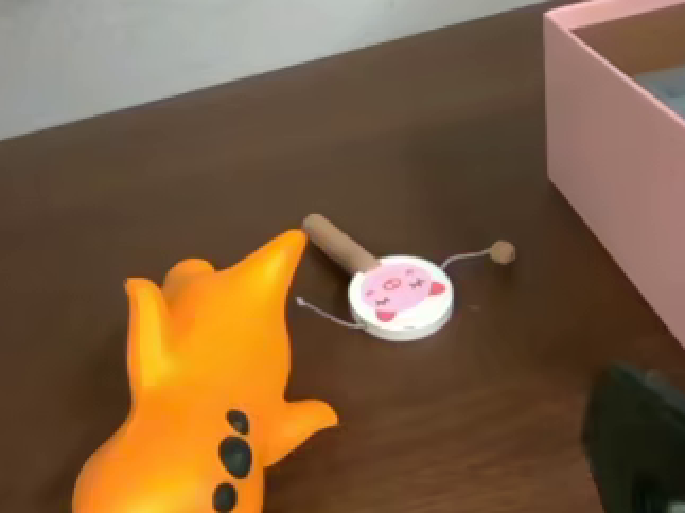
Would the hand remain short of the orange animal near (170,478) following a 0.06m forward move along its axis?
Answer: yes
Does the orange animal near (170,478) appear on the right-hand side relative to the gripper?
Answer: no
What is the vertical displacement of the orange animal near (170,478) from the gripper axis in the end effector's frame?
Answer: down 0.109m
